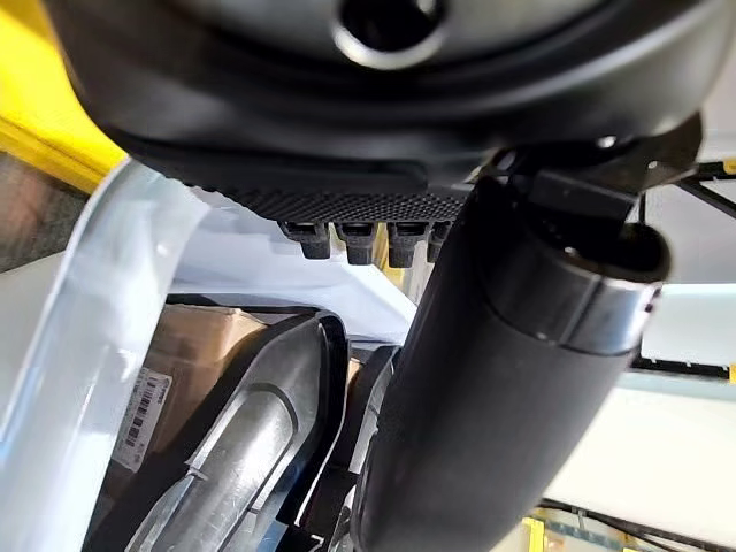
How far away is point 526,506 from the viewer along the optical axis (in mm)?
78

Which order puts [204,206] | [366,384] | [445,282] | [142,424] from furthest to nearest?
[366,384]
[142,424]
[204,206]
[445,282]

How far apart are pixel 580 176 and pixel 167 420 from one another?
0.886ft

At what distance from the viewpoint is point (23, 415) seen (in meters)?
0.097

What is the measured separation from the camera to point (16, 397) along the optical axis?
0.317ft

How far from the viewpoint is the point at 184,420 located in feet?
0.745

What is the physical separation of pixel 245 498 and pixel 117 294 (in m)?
0.197

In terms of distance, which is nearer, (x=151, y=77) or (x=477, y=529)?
(x=151, y=77)

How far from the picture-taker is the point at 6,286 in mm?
249

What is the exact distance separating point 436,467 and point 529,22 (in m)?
0.078

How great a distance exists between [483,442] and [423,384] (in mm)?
16

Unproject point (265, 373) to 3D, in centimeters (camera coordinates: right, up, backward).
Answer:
(-8.3, -5.6, -24.0)

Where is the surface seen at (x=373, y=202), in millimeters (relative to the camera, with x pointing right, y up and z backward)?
(-3, 20, -79)

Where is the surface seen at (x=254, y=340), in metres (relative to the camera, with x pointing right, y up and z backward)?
(-0.091, -0.034, -0.242)

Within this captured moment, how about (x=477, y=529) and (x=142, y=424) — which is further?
(x=142, y=424)

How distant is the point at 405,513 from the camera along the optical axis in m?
0.086

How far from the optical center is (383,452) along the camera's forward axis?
87mm

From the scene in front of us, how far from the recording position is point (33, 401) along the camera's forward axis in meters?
0.097

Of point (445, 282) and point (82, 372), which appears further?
point (82, 372)

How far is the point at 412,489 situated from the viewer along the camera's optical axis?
0.081m

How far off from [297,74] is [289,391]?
251 millimetres

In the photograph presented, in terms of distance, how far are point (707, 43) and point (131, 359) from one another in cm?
15.1

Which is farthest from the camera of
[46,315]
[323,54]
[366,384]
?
[366,384]
